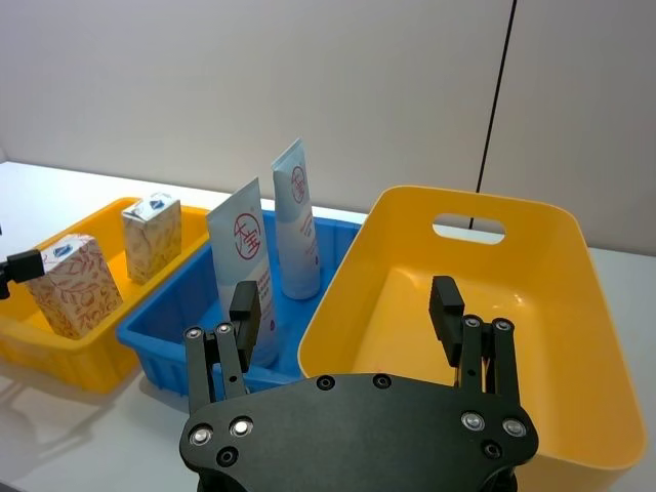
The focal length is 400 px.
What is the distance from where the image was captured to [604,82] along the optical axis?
17.79 inches

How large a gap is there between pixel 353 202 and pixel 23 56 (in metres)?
0.637

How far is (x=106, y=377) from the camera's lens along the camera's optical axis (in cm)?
36.0

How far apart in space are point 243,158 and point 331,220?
26.7cm

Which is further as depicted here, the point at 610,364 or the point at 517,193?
the point at 517,193

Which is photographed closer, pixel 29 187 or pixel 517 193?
pixel 517 193

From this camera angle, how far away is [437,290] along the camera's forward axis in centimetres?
17.3

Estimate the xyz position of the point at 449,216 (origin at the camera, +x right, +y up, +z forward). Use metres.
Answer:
(0.178, 0.040, 0.600)

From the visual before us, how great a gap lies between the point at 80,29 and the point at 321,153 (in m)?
0.437

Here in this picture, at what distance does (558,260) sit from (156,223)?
0.420 m

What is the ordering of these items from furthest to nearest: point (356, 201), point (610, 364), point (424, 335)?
1. point (356, 201)
2. point (424, 335)
3. point (610, 364)

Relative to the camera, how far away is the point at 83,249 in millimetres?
368

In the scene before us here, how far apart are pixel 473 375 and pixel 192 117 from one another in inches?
25.36

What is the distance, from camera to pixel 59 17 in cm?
63.8

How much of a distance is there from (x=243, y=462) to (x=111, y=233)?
0.506 metres

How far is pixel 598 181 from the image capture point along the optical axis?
1.657 ft

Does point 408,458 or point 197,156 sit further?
point 197,156

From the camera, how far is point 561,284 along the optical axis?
1.244ft

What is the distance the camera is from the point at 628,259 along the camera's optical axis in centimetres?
53.4

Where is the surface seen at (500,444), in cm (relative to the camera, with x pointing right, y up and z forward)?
(4.4, -5.2, 10.4)

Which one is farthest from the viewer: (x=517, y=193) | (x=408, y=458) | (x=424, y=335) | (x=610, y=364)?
(x=517, y=193)

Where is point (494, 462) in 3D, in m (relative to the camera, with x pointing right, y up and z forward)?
(0.041, -0.055, 0.099)

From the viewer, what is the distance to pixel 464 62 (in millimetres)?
490
